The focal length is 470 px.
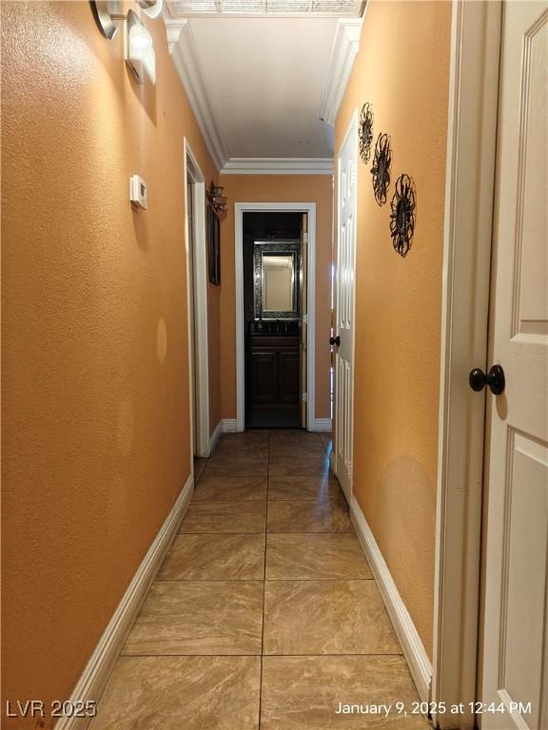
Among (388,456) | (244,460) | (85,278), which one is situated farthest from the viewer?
(244,460)

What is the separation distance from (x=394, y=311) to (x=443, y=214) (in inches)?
21.5

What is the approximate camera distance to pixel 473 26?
1.09 meters

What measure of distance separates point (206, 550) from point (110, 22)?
2122 mm

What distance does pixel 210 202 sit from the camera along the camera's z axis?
397 cm

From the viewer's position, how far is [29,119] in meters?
1.00

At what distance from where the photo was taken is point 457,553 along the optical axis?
3.96ft

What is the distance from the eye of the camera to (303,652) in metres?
1.57

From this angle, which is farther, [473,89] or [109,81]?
[109,81]

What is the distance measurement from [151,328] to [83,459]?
86 centimetres

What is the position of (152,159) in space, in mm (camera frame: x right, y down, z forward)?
(-529, -899, 2068)

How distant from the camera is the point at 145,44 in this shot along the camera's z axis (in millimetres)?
1661

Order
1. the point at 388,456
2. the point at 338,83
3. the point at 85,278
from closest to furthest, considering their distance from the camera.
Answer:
1. the point at 85,278
2. the point at 388,456
3. the point at 338,83

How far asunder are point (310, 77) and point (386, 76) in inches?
51.9

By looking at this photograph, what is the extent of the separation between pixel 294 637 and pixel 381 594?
432mm

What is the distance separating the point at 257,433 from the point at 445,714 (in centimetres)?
342

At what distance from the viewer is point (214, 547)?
232cm

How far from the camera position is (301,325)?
525cm

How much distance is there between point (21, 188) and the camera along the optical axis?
98 centimetres

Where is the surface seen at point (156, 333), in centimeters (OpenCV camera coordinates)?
(-53, -14, 214)

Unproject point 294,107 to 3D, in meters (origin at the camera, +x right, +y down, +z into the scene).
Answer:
(0.14, -1.81, 3.34)

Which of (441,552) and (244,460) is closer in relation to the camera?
(441,552)

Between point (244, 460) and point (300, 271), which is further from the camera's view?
point (300, 271)
